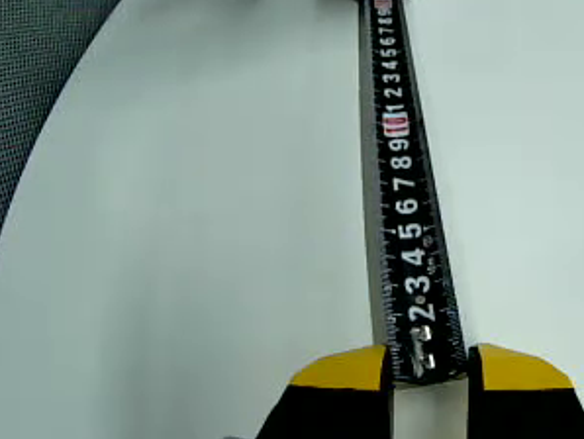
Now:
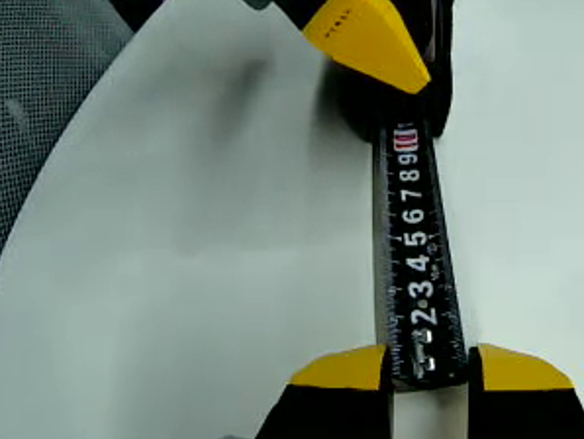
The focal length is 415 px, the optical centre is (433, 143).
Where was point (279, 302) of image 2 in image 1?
[297, 92]
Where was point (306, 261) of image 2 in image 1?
[316, 68]
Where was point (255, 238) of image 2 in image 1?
[278, 60]
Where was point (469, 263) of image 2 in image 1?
[432, 63]
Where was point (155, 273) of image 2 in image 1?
[198, 92]
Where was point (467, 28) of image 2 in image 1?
out of view
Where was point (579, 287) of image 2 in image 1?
[513, 78]
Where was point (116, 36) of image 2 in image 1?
out of view
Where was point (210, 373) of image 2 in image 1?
[244, 142]
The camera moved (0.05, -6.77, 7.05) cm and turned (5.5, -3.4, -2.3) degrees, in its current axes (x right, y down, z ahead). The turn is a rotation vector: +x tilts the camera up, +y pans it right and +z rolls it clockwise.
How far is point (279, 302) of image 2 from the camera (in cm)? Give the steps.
Same point in image 1: (297, 92)
Lens distortion: too large to triangulate
Depth by eye: about 13.9 cm
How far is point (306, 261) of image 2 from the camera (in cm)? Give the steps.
Same point in image 1: (316, 68)
Lens distortion: too large to triangulate
Depth by eye: about 15.2 cm
